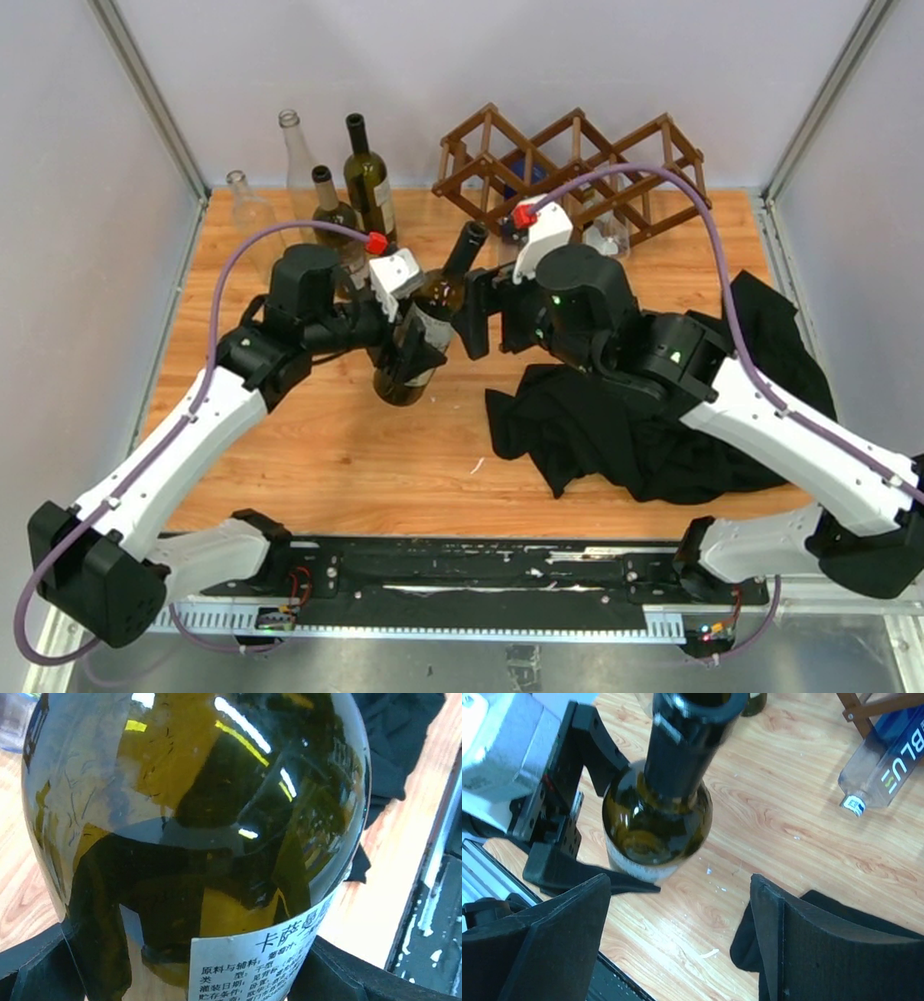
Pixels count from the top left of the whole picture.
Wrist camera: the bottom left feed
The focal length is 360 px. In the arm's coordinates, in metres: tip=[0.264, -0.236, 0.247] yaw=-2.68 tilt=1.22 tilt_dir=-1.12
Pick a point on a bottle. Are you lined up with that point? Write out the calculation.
Bottle: pixel (197, 799)
Spot straight below the gripper: (188, 922)
Error right in the image ~ -0.002 m
Error up in the image ~ -0.004 m
Image right, in the arm's axes = (cos(yaw), sin(yaw)) = (cos(-2.68), sin(-2.68)) = (-0.895, -0.445)
Image up, in the arm's axes = (-sin(yaw), cos(yaw)) = (0.445, -0.895)
Move = error right * image right + error up * image up = -0.002 * (-0.895, -0.445) + (-0.004) * (0.445, -0.895) = (0.000, 0.004) m
Target = tip + move = (0.264, -0.236) + (0.000, 0.004) = (0.264, -0.232) m
Distance to move = sqrt(0.000**2 + 0.004**2) = 0.004 m
Lined up (within 0.02 m)? 0.004 < 0.02, so yes
